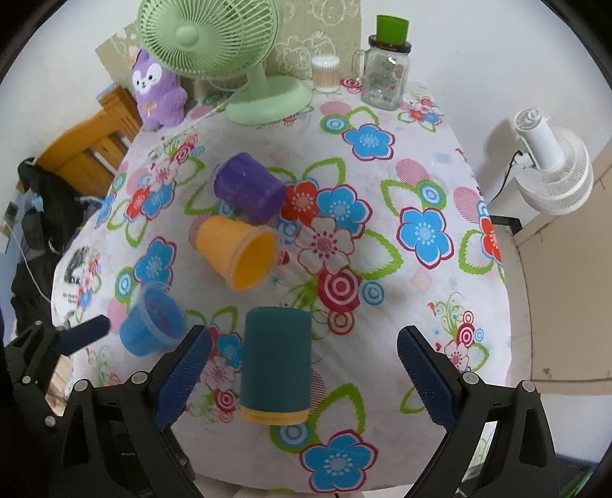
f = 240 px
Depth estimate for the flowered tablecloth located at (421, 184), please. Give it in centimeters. ~29.5 centimeters
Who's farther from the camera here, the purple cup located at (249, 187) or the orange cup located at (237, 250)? the purple cup
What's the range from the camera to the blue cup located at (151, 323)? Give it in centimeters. ~19.5 centimeters
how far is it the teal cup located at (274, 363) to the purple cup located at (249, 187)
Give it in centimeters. ~18.6 centimeters
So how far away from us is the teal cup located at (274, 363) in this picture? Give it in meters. ~0.190 meters
